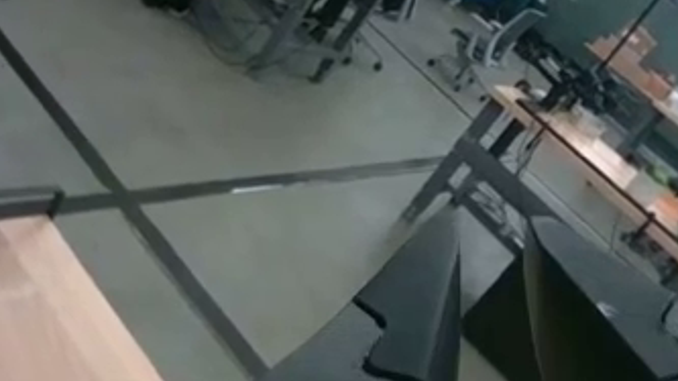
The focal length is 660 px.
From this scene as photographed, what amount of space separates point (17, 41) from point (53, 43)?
0.15 metres

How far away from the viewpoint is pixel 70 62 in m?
2.78

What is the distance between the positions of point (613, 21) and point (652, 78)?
53.5cm

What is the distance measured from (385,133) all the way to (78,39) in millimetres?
1749

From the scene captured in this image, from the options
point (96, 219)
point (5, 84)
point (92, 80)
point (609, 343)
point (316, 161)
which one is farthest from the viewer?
point (316, 161)

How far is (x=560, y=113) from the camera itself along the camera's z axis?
3180mm

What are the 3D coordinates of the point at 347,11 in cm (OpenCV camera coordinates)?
(5.4, -105.4, 387.3)

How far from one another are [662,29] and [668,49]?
0.493ft

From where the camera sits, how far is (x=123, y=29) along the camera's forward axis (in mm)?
3211

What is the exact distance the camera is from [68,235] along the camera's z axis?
82.49 inches

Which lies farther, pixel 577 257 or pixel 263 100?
pixel 263 100

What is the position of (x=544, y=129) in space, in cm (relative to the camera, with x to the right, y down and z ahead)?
(92.4, -27.2, 287.9)

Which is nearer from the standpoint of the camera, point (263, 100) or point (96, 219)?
point (96, 219)

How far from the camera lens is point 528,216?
9.459 ft

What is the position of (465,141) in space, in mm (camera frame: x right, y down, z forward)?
(593, -228, 3056)

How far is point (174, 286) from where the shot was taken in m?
2.15

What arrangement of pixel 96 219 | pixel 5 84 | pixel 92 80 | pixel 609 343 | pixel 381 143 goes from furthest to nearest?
pixel 381 143
pixel 92 80
pixel 5 84
pixel 96 219
pixel 609 343

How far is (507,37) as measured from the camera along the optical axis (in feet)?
16.35

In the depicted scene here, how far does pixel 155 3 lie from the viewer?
3584mm

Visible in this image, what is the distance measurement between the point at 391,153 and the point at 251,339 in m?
1.86

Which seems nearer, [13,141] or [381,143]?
[13,141]

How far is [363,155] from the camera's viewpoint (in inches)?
141.97

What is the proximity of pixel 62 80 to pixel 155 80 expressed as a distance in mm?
442
